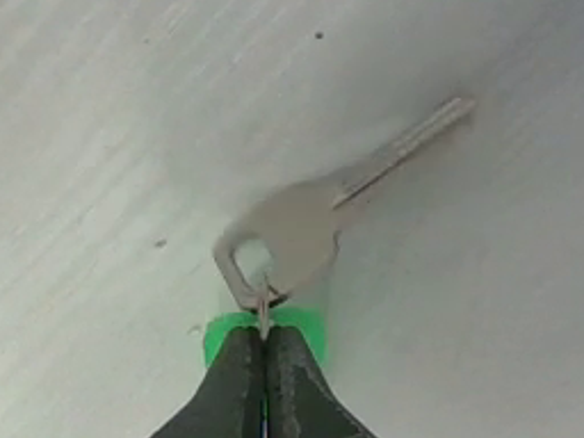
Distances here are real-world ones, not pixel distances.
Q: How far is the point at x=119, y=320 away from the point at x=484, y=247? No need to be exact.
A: 7 centimetres
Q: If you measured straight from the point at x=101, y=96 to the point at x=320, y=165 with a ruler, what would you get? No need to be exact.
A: 4 centimetres
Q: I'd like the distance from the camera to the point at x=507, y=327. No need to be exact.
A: 18 centimetres
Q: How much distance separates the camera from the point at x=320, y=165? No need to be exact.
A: 16 centimetres
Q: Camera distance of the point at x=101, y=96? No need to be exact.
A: 16 centimetres
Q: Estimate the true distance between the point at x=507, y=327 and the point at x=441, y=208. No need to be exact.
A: 3 centimetres
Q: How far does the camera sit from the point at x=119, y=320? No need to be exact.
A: 18 centimetres
